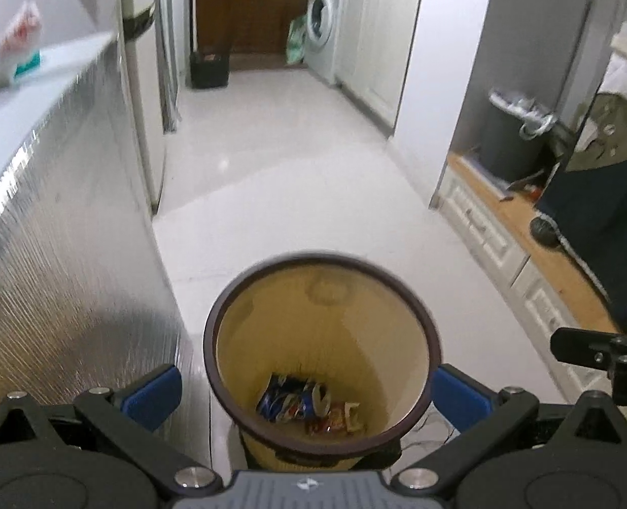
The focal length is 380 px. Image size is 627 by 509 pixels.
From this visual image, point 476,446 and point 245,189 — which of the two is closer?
point 476,446

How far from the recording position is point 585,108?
111.6 centimetres

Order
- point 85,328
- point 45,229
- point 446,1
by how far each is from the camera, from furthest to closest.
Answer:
point 446,1
point 85,328
point 45,229

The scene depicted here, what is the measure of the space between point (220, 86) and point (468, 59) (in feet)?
5.54

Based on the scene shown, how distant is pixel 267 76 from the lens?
248.3cm

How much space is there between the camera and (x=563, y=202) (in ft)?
3.01

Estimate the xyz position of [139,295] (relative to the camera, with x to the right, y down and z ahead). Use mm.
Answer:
(-193, 43, 388)

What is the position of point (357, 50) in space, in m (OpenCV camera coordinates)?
(0.252, -1.154, 1.913)

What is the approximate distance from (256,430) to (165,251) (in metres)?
0.97

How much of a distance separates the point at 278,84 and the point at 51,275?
97.27 inches

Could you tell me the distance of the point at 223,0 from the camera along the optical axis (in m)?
2.38

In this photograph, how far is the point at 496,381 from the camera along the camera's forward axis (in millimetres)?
914

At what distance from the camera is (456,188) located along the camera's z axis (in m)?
1.30

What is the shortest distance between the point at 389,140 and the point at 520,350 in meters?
1.15

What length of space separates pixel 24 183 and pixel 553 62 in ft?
4.85

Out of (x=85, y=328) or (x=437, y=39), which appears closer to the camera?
(x=85, y=328)

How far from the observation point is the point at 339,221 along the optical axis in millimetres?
1342

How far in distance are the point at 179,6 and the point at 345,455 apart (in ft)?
9.28

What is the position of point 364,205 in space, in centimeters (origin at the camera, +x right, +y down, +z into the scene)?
(19.5, -18.6, 142.4)

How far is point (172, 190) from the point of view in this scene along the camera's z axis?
4.592ft

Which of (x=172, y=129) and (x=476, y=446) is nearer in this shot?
(x=476, y=446)

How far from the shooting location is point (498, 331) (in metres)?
1.04

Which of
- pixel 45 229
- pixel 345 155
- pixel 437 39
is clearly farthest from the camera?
pixel 345 155
